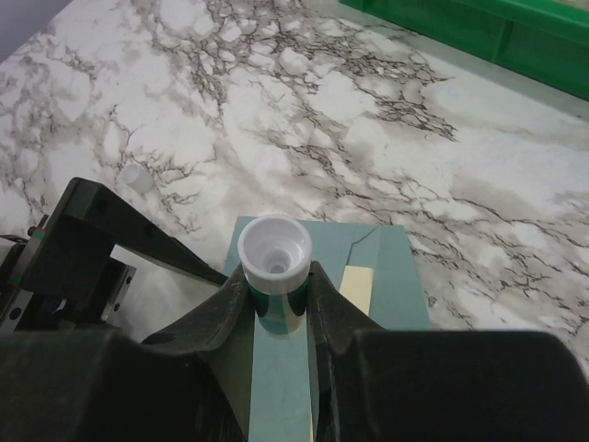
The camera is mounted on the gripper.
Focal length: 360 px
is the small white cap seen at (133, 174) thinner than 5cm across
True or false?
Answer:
True.
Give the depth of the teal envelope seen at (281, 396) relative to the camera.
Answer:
Around 0.22m.
